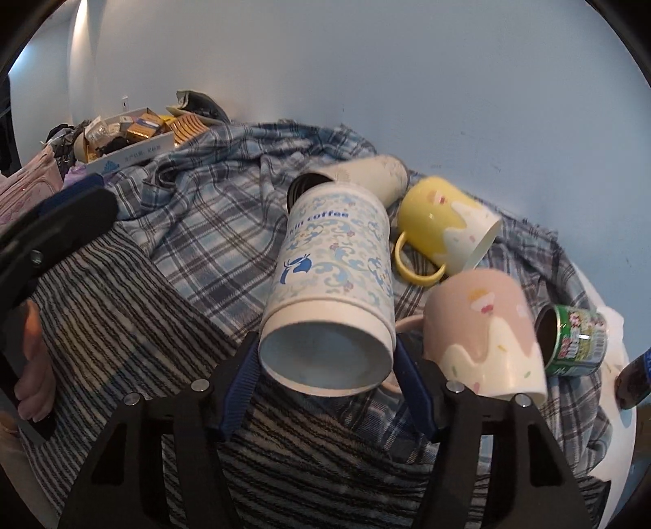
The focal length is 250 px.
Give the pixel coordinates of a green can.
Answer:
(578,338)

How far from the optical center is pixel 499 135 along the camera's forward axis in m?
0.320

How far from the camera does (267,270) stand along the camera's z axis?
0.237 metres

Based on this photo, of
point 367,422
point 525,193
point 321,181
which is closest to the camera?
point 367,422

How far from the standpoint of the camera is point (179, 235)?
0.872 feet

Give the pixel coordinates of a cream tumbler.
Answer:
[366, 173]

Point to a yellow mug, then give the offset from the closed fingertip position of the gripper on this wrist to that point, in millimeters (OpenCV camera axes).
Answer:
[444,228], offset (109, -77, 81)

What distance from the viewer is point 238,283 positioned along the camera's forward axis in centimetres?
22.3

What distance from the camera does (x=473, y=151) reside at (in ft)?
1.212

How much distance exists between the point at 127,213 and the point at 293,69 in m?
0.448

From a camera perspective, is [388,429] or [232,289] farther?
[232,289]

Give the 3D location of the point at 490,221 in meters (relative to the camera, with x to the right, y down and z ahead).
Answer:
(0.153, -0.047, 0.190)

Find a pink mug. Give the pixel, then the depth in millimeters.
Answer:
(484,334), 111 millimeters

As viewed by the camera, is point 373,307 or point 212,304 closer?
point 373,307

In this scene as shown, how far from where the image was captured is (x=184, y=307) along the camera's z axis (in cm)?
18.0

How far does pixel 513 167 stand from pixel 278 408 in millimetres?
519

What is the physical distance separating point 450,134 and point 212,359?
1.638 ft

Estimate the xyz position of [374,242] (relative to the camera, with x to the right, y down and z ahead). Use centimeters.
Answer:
(2.8, -1.7, 13.8)

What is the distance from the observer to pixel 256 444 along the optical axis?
108mm

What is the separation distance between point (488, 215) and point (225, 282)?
0.838 ft

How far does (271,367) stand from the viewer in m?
0.108
